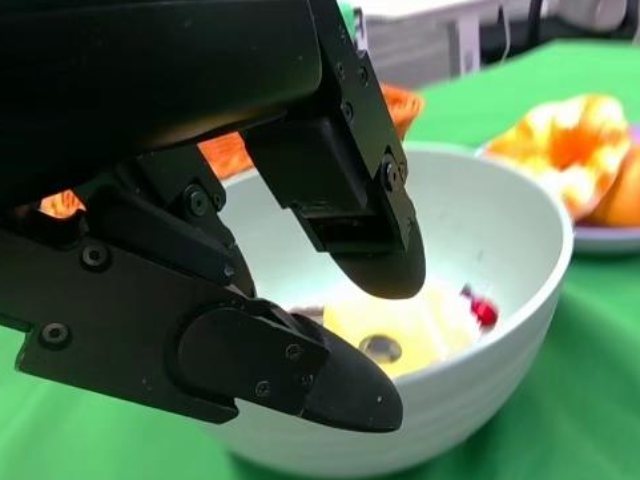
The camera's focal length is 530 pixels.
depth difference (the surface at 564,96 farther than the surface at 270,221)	0.298 meters
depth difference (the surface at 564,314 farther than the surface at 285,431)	0.128 meters
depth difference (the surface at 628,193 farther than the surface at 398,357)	0.127 meters
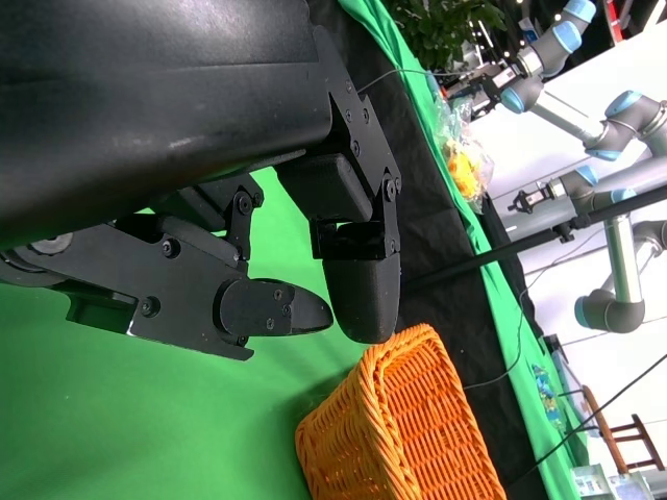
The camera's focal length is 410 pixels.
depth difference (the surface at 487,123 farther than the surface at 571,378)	0.336 meters
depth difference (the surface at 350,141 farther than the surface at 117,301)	0.031 meters
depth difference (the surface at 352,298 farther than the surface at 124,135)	0.087 meters
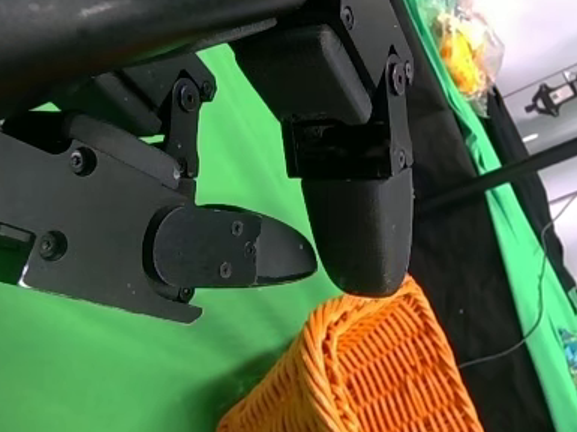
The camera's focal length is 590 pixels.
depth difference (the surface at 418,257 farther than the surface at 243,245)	0.730 meters
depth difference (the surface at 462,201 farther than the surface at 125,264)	0.727 meters
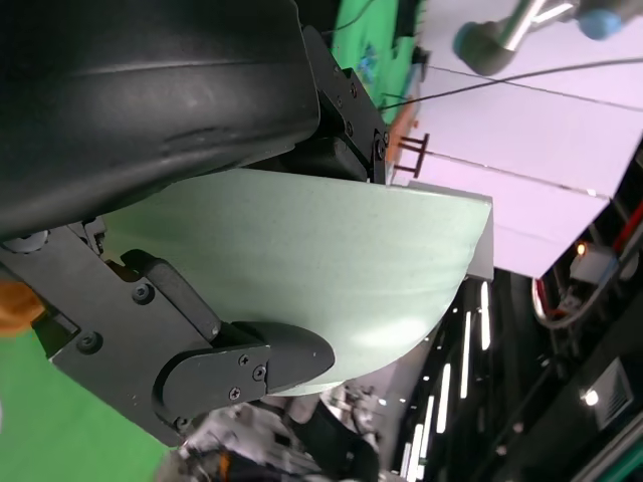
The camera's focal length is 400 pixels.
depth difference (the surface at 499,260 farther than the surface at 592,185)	0.435 meters
